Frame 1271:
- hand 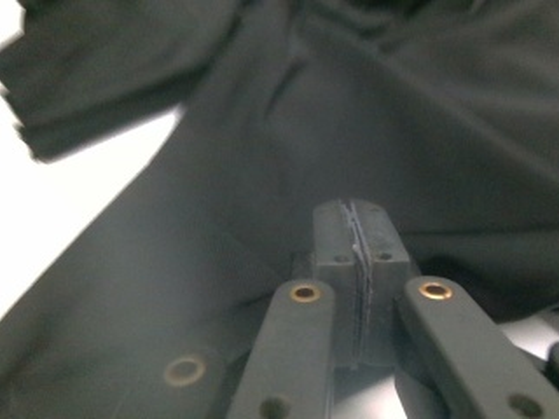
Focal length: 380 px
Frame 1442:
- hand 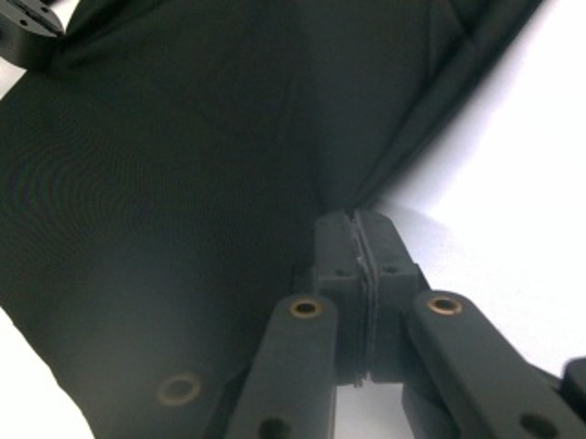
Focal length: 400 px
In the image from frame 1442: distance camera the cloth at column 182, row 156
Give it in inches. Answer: Roughly 6.7 inches.
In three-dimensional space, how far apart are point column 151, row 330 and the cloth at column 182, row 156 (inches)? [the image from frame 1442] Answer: Roughly 2.9 inches.
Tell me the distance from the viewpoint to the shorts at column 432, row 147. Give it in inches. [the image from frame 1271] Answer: Roughly 5.5 inches.
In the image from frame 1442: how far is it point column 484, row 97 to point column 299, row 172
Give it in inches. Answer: Roughly 2.8 inches.
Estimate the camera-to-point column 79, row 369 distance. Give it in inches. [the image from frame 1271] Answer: Roughly 4.0 inches.
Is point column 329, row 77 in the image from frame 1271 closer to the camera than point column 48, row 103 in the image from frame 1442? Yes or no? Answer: Yes.
